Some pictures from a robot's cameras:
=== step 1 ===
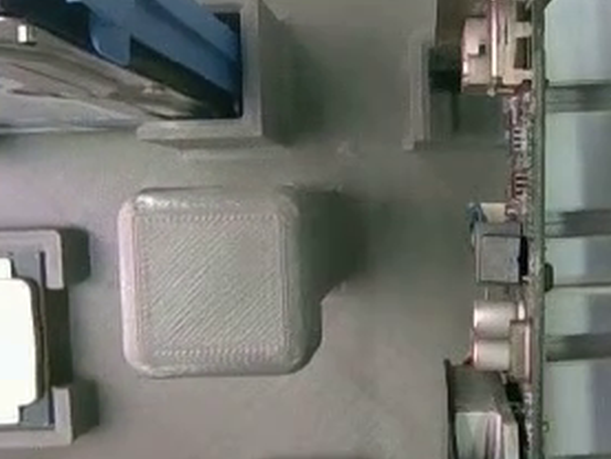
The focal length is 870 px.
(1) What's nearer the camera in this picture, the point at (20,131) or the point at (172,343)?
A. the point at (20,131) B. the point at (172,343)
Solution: B
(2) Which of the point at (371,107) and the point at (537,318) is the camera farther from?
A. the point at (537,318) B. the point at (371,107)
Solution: B
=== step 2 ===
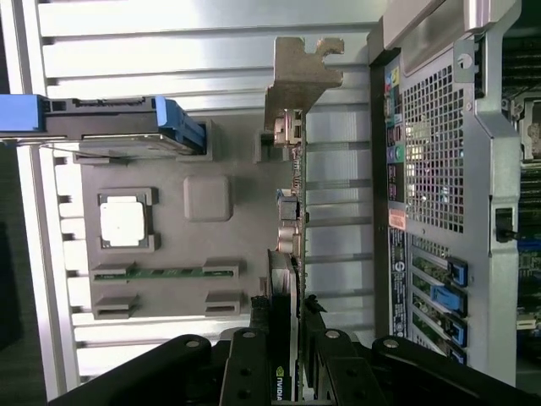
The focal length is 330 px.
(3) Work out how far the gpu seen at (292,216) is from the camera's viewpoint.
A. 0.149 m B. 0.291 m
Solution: A
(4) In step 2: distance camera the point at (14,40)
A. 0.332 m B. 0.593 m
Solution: A
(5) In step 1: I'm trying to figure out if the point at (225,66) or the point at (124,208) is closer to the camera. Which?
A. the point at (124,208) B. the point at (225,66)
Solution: A
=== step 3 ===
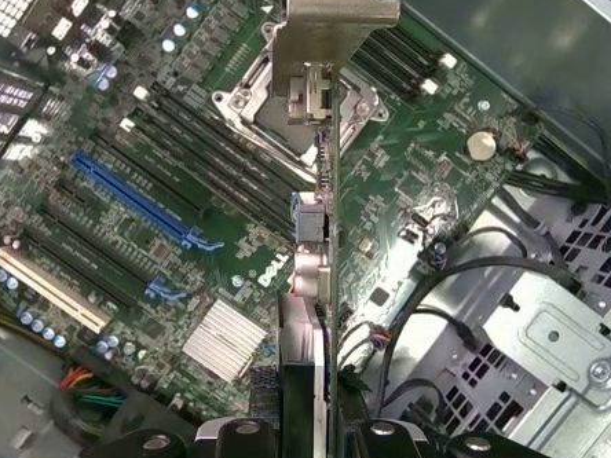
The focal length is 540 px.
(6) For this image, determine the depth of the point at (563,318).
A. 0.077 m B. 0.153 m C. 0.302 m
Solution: C
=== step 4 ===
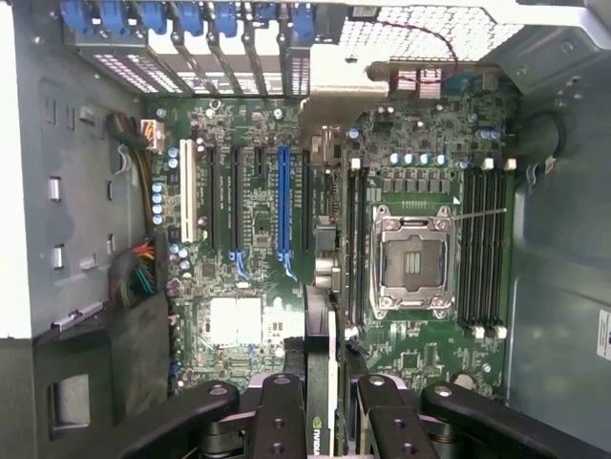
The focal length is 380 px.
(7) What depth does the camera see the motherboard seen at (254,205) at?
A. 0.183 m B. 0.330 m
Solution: B
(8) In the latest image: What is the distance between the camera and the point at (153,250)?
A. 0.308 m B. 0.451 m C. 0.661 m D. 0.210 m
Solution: A
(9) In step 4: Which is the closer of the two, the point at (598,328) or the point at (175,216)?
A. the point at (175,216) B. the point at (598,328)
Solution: B
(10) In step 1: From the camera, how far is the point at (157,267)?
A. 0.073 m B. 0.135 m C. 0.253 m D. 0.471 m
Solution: B
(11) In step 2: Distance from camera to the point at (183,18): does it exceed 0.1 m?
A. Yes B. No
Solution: A
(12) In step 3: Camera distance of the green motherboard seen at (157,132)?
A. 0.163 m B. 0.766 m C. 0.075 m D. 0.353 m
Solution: D
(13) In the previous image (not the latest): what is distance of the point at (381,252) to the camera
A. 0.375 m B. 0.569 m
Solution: A
